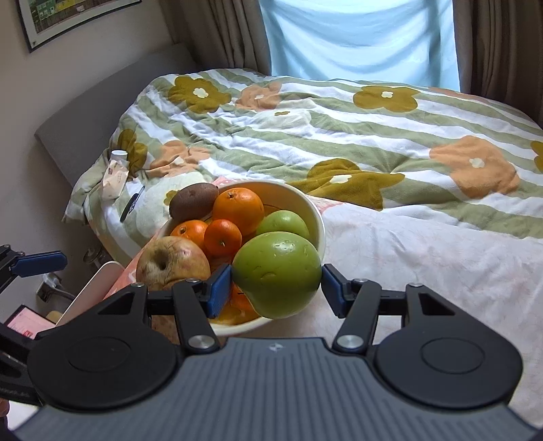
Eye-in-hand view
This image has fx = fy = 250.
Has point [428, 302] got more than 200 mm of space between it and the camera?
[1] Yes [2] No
[2] No
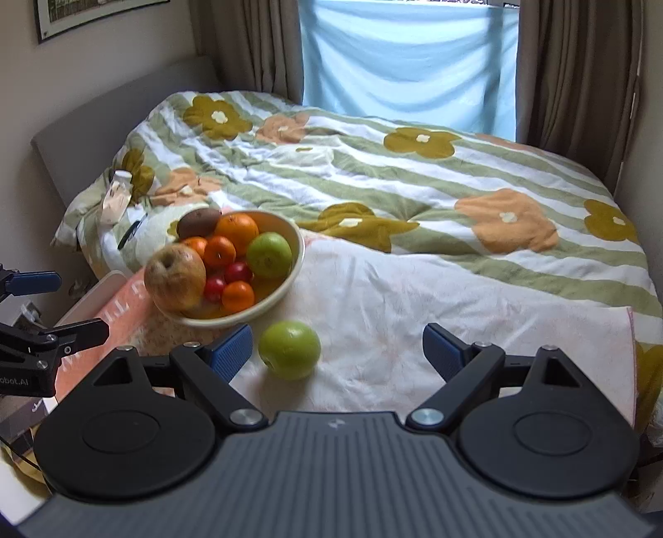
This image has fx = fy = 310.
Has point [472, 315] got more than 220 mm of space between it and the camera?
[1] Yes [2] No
[1] Yes
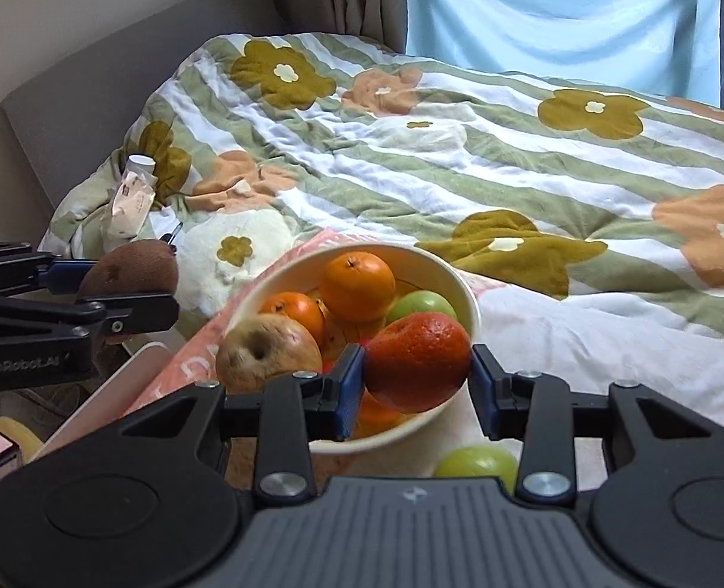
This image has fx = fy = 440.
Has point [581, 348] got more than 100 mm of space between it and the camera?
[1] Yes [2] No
[1] Yes
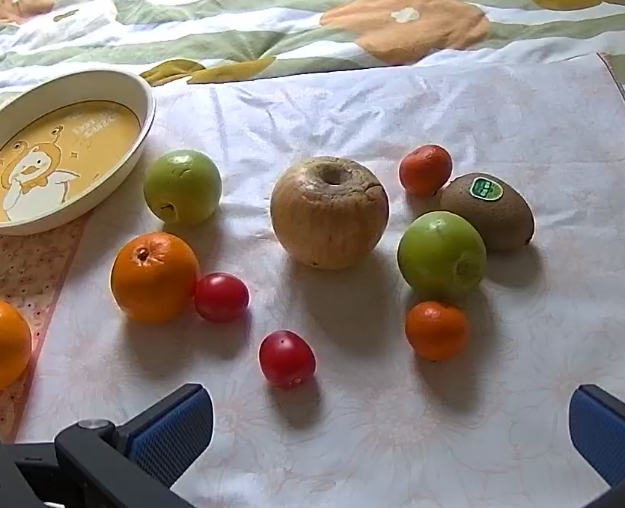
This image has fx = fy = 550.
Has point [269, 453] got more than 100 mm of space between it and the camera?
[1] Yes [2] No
[1] Yes
